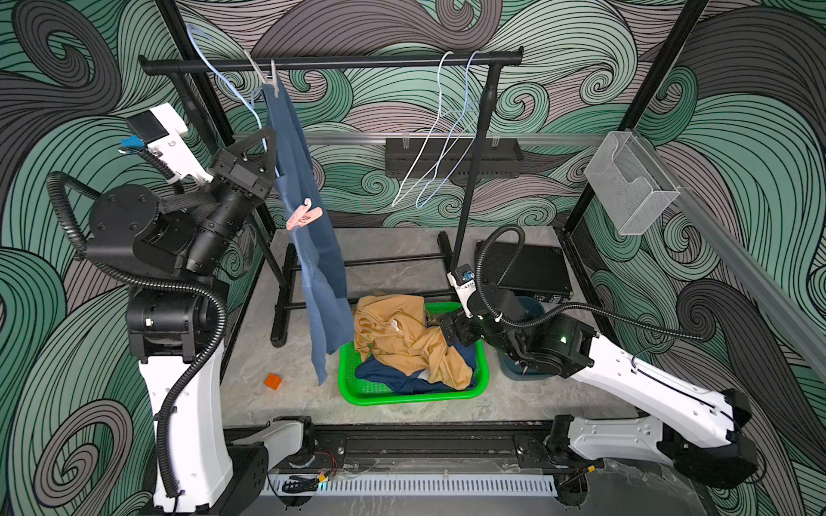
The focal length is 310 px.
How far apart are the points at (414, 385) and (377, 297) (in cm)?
25.0
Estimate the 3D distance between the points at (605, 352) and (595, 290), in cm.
78.5
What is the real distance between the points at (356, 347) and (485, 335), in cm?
44.8
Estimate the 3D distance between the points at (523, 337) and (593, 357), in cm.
9.1
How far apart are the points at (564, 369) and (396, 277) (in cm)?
70.4
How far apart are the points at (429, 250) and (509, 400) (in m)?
0.563
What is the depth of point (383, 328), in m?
0.828
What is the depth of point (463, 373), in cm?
77.8
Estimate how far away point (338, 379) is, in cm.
77.3
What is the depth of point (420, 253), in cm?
116.8
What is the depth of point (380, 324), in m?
0.829
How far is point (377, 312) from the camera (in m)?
0.822
